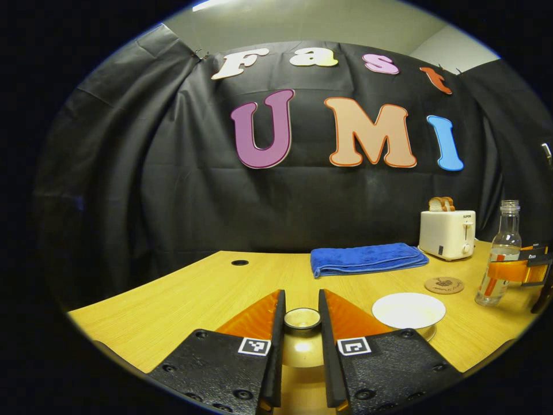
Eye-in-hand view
Q: From this vantage point, how far off is the point at (242, 307)?
[A] 0.491 m
[B] 0.270 m
[C] 0.148 m
A: B
Q: What's the camera depth reading for the point at (189, 135)?
[A] 1.231 m
[B] 0.646 m
A: B
Q: Which object has the greater depth, the point at (436, 224) or the point at (192, 260)?
[A] the point at (436, 224)
[B] the point at (192, 260)
A: B
Q: From this vantage point, how far off is the point at (222, 90)?
[A] 0.402 m
[B] 0.694 m
A: B
Q: How far does the point at (344, 222) lie from the point of view of this shot?
[A] 1.911 m
[B] 0.611 m
[C] 0.345 m
[D] 1.080 m
A: B
Q: Guess how far the point at (270, 123) is from the lens.
[A] 1.018 m
[B] 0.605 m
A: B
Q: Please estimate how far the point at (222, 90) lies from the point at (436, 224).
[A] 1.075 m
[B] 1.791 m
A: A
